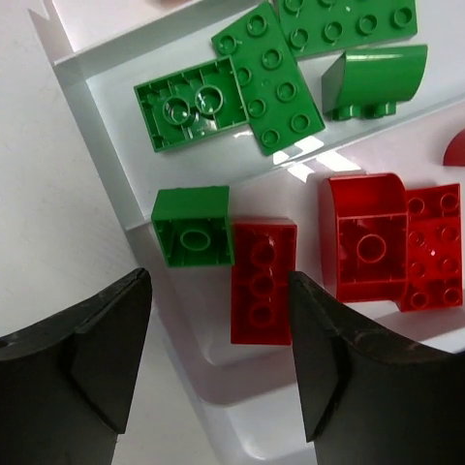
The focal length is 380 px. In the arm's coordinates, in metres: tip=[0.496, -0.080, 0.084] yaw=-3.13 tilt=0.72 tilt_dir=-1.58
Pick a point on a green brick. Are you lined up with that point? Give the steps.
Green brick: pixel (190, 217)
Going straight down, the gripper lands at: (218, 265)
Error right in the image ~ -0.011 m
Error up in the image ~ 0.024 m
Image right, in the arm's axes = (cos(yaw), sin(yaw)) = (cos(-3.13), sin(-3.13)) = (-1.000, -0.012)
Image up, in the arm's axes = (-sin(yaw), cos(yaw)) = (0.012, -1.000)
Move = error right * image right + error up * image up = -0.011 * (-1.000, -0.012) + 0.024 * (0.012, -1.000) = (0.011, -0.024) m
Goal = tip + move = (0.496, -0.080) + (0.011, -0.024) = (0.507, -0.104) m
Distance to move = sqrt(0.011**2 + (-0.024)**2) = 0.026 m
Lined up (within 0.02 m)? 0.026 >= 0.02, so no
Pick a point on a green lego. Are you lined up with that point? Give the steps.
Green lego: pixel (284, 115)
Going straight down, the gripper lands at: (218, 265)
Error right in the image ~ 0.031 m
Error up in the image ~ 0.069 m
Image right, in the arm's axes = (cos(yaw), sin(yaw)) = (cos(-3.13), sin(-3.13)) = (-1.000, -0.012)
Image up, in the arm's axes = (-sin(yaw), cos(yaw)) = (0.012, -1.000)
Move = error right * image right + error up * image up = 0.031 * (-1.000, -0.012) + 0.069 * (0.012, -1.000) = (-0.030, -0.069) m
Goal = tip + move = (0.496, -0.080) + (-0.030, -0.069) = (0.466, -0.149) m
Distance to move = sqrt((-0.030)**2 + (-0.069)**2) = 0.075 m
Lined up (within 0.02 m)? 0.075 >= 0.02, so no
